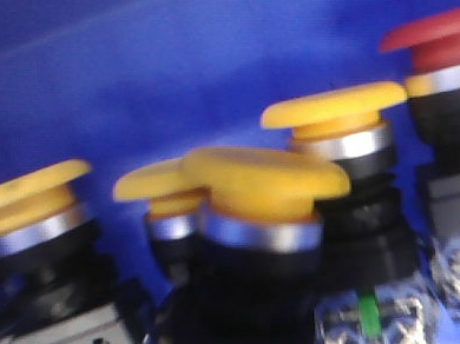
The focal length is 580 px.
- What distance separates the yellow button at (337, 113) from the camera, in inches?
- 5.4in
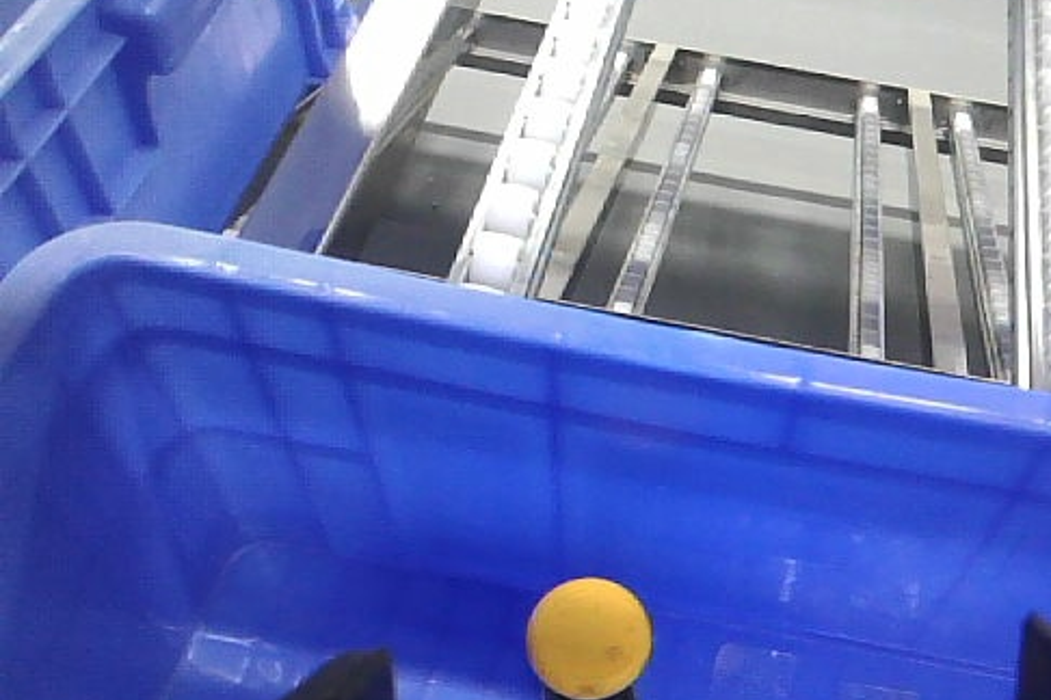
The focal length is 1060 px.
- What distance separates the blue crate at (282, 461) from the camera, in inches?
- 14.5in
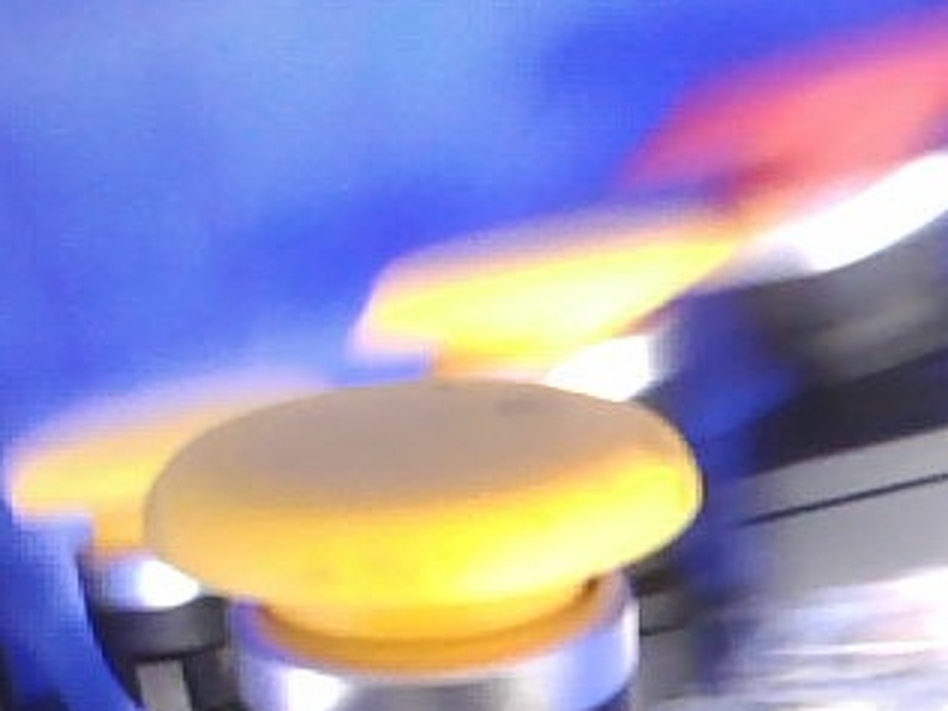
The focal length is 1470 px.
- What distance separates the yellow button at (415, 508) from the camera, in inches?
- 3.3in
